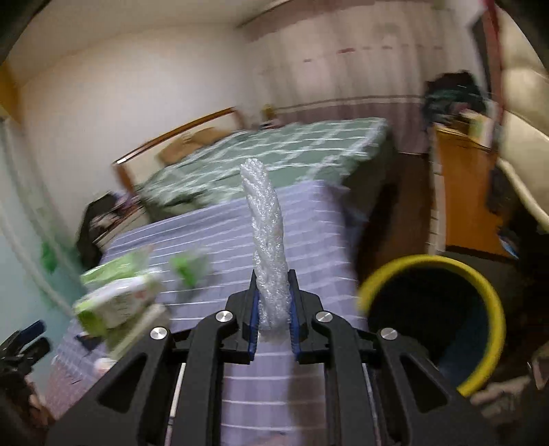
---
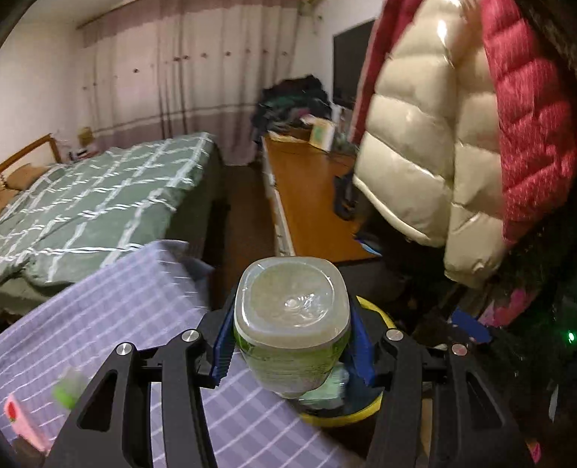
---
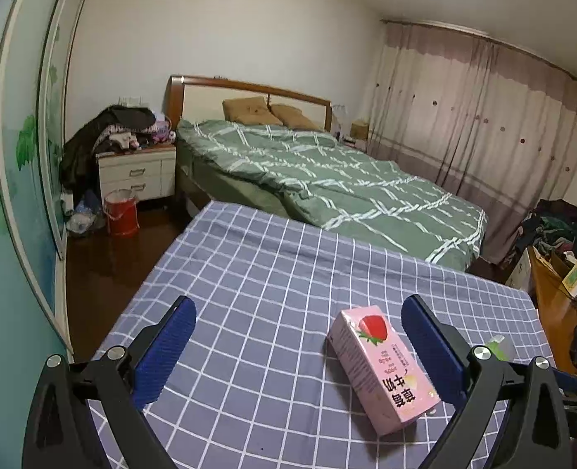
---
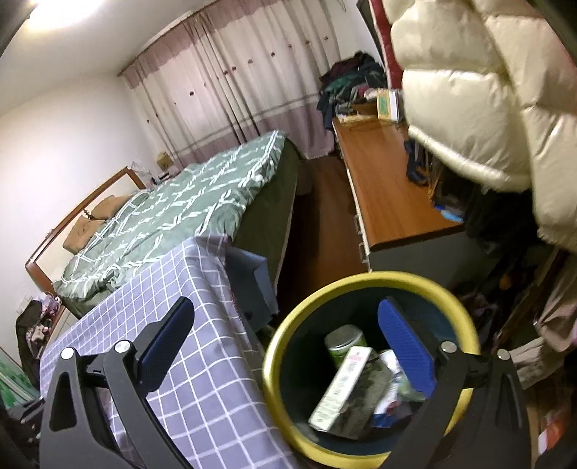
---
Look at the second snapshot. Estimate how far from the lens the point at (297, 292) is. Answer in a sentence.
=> Along the camera's viewing axis, the point at (297, 292) is 0.10 meters out.
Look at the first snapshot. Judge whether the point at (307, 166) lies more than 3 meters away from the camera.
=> nope
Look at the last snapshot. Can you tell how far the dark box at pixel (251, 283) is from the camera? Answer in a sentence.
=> The scene depth at the dark box at pixel (251, 283) is 0.53 meters.
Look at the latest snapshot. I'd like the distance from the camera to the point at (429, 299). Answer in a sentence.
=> The point at (429, 299) is at a depth of 0.23 meters.
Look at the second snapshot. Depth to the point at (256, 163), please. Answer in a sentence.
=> The point at (256, 163) has a depth from the camera of 2.85 meters.
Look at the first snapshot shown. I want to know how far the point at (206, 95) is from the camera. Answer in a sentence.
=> Relative to the camera, the point at (206, 95) sits at a depth of 2.51 meters.
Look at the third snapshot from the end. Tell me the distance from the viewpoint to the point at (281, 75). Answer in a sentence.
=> The point at (281, 75) appears at a camera distance of 2.36 meters.
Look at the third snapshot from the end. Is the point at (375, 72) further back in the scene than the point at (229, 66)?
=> nope
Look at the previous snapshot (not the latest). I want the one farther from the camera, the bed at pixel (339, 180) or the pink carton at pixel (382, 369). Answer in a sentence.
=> Measured from the camera, the farther of the bed at pixel (339, 180) and the pink carton at pixel (382, 369) is the bed.
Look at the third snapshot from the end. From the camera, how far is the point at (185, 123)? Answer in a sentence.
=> The distance from the camera to the point at (185, 123) is 2.41 meters.
